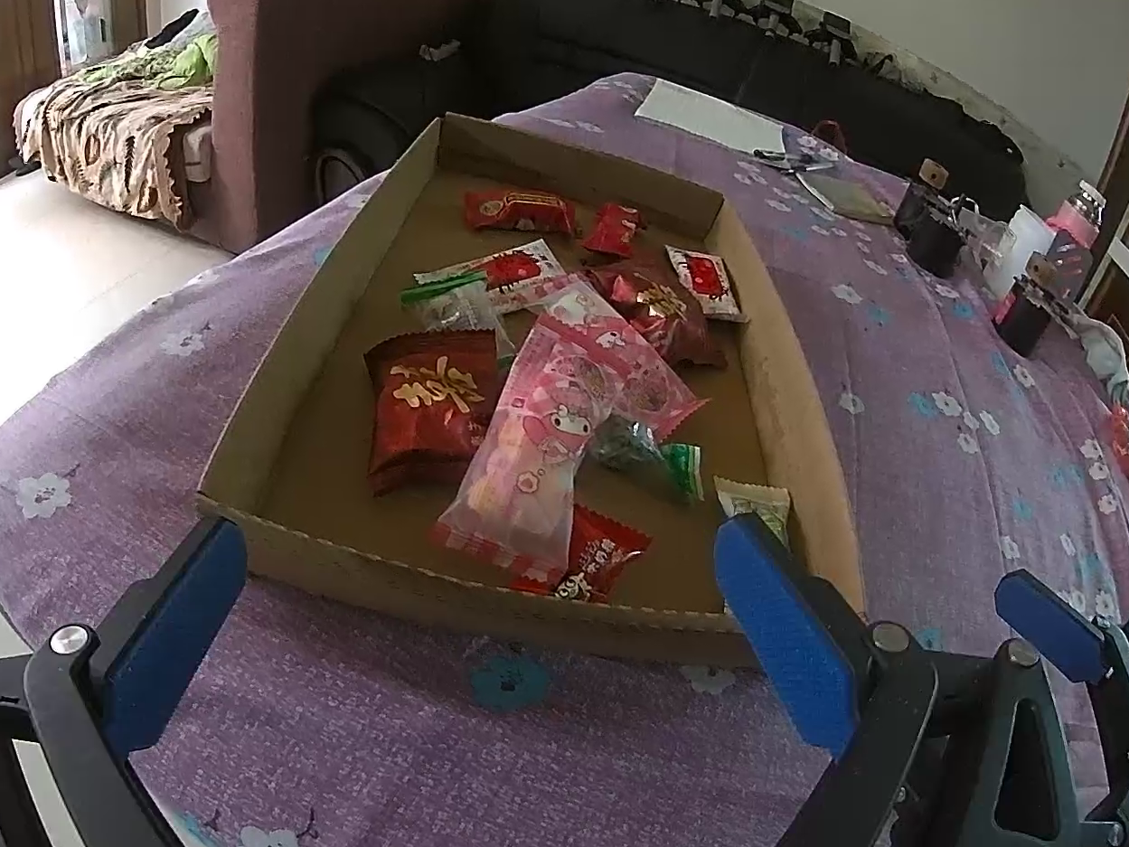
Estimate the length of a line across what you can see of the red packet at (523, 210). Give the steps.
Actual size ~ 6.1 cm
Opposite edges: (465, 207), (573, 213)
Size in the image = sqrt((573 - 465)**2 + (213 - 207)**2) = 108 px
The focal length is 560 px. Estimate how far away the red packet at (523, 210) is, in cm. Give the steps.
Distance from the camera = focal length * actual size / size in the image = 560 * 6.1 / 108 = 31.6 cm
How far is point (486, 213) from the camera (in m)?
0.301
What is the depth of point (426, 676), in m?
0.135
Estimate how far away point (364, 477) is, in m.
0.178
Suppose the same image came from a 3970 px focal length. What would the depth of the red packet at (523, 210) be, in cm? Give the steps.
Distance from the camera = focal length * actual size / size in the image = 3970 * 6.1 / 108 = 224.2 cm
